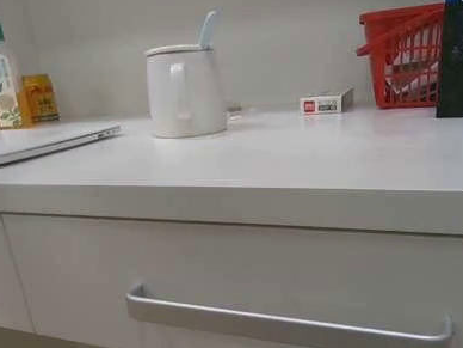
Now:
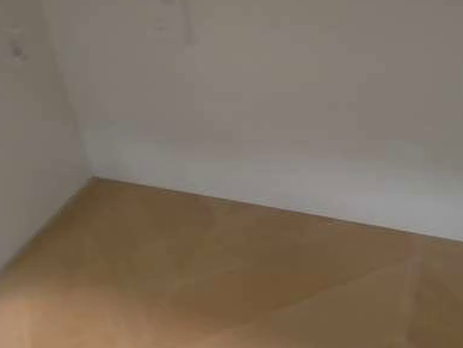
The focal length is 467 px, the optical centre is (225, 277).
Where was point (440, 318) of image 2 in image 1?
out of view
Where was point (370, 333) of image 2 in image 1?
out of view
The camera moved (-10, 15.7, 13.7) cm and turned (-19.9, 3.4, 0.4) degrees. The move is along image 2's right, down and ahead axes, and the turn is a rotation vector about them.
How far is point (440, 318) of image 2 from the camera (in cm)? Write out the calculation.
Match in image 1: out of view, so can't triangulate
Depth by eye ≈ 80.1 cm
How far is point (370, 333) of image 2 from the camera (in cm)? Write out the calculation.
Match in image 1: out of view, so can't triangulate
Depth by eye ≈ 79.2 cm
